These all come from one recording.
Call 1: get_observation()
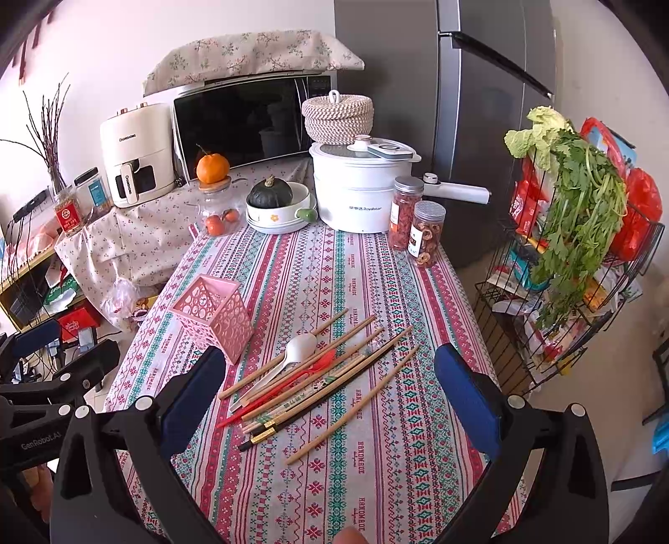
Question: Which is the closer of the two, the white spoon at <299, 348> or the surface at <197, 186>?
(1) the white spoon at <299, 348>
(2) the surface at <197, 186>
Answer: 1

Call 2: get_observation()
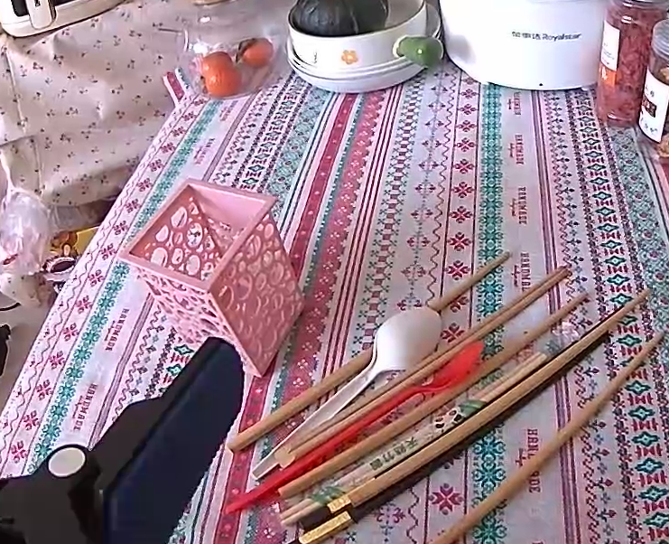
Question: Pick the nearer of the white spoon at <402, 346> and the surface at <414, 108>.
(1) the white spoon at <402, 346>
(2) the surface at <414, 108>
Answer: 1

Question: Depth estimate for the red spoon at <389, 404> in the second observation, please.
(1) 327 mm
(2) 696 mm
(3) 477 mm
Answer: 1

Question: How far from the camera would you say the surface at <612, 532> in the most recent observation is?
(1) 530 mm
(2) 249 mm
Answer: 2

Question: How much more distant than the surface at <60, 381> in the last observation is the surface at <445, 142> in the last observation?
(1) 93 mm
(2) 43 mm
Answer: 1

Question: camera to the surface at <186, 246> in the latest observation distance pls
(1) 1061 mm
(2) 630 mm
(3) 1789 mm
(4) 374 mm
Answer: 4

